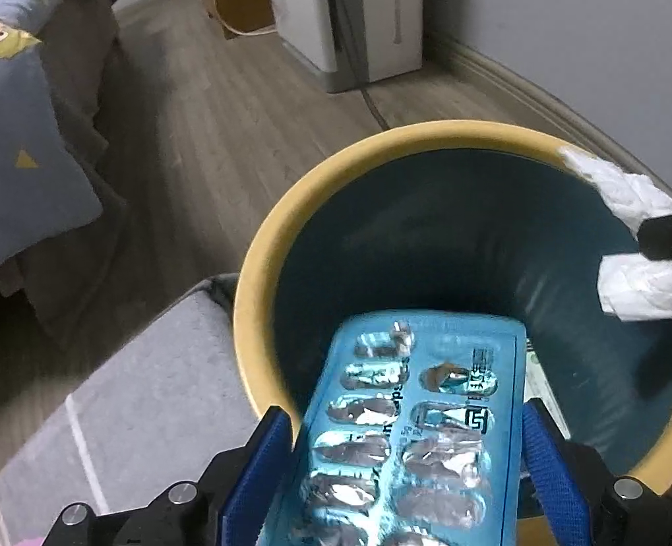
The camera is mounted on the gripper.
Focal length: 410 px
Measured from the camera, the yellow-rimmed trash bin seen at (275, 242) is 22.2 centimetres away.
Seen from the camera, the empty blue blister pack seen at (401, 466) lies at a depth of 9.8 centimetres.
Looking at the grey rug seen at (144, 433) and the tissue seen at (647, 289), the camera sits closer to the tissue.
